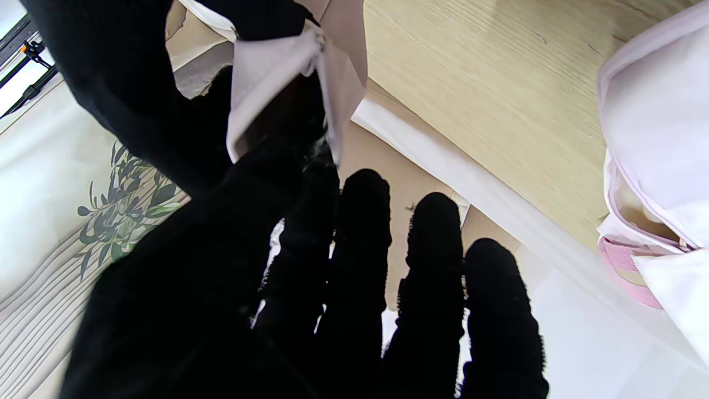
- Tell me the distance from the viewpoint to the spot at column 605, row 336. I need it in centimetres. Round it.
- 40 centimetres.
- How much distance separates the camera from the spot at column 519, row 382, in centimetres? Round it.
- 9 centimetres.
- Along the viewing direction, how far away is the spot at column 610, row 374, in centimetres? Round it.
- 39 centimetres.
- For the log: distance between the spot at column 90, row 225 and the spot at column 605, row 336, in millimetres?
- 851 millimetres.
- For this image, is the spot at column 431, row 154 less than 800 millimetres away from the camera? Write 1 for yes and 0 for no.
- 1
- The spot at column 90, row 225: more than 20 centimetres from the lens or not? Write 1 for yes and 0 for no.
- 1
